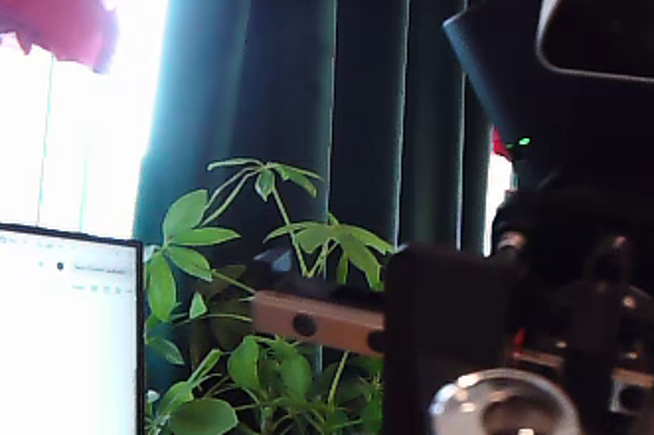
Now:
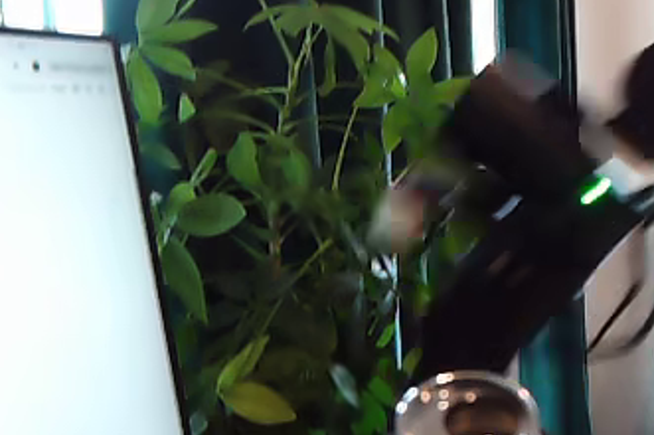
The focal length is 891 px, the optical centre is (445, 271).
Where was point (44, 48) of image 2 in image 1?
[71, 248]
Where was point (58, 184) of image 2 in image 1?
[60, 380]
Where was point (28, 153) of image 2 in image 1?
[37, 348]
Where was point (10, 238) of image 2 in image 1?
[3, 430]
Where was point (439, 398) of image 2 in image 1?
moved
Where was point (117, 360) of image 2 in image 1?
out of view
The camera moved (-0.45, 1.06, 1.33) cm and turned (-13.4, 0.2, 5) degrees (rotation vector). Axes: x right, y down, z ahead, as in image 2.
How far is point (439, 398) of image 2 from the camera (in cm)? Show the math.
Same point in image 1: it moved, so can't triangulate
Estimated depth ≈ 11.3 cm
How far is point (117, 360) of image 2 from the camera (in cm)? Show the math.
Same point in image 1: out of view, so can't triangulate
Estimated depth ≈ 57.6 cm
